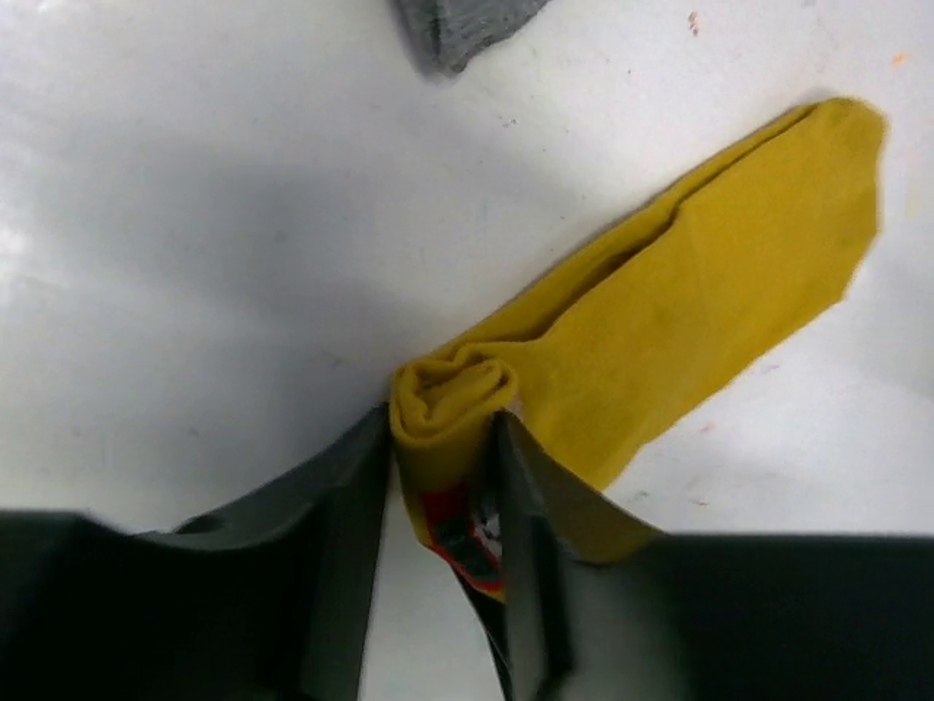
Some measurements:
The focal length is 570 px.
- the partly mustard sock @ column 663, row 307 side relative to gripper (left/right): right
- the partly mustard sock @ column 663, row 307 distance along gripper axis: 4.4 cm
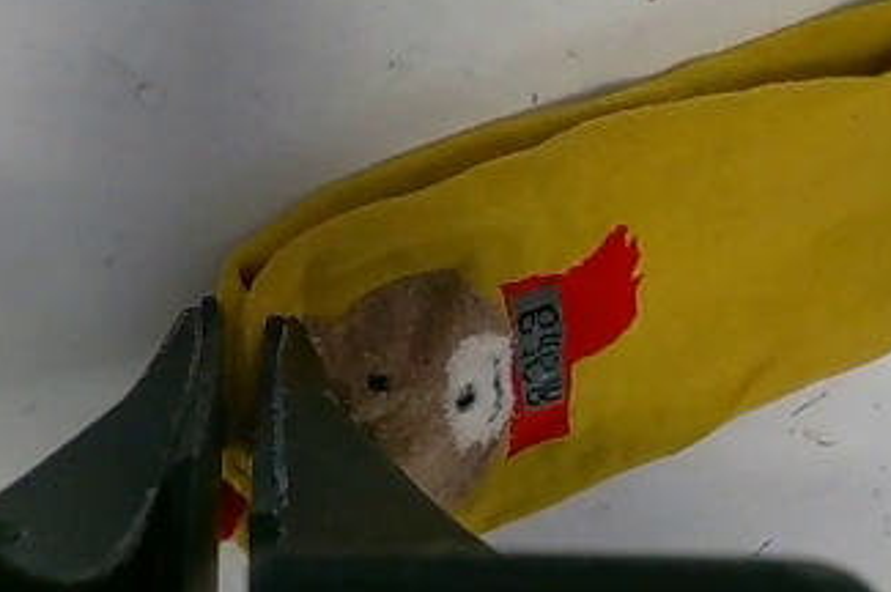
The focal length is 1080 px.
- the partly mustard sock @ column 697, row 242 side relative to gripper (left/right): right
- the partly mustard sock @ column 697, row 242 distance along gripper axis: 2.9 cm
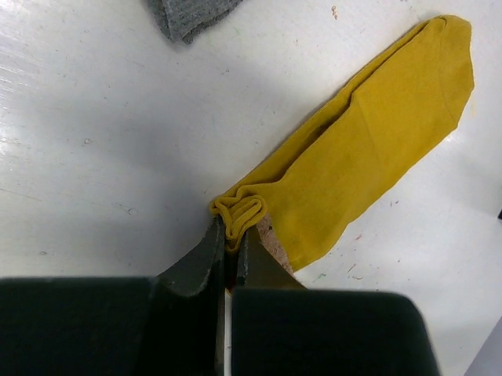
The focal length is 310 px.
- the partly mustard sock @ column 401, row 105 side relative to gripper (left/right): right
- the partly mustard sock @ column 401, row 105 distance along gripper axis: 7.7 cm
